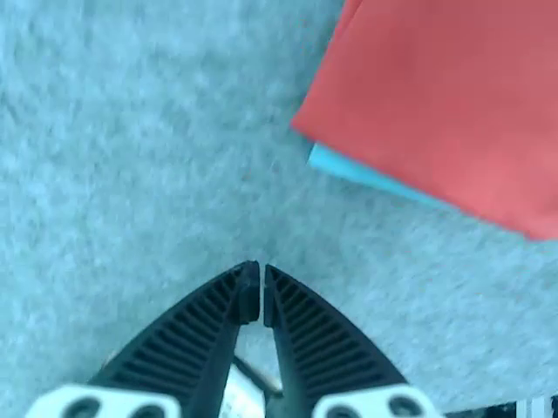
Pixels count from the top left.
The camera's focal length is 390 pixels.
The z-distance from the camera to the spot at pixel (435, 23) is 181 millimetres.
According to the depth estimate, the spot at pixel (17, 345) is 259 millimetres from the camera.
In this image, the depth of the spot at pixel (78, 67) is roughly 214 millimetres.
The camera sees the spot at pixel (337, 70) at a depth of 189 millimetres.
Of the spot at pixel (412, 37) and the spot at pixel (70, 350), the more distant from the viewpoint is the spot at pixel (70, 350).
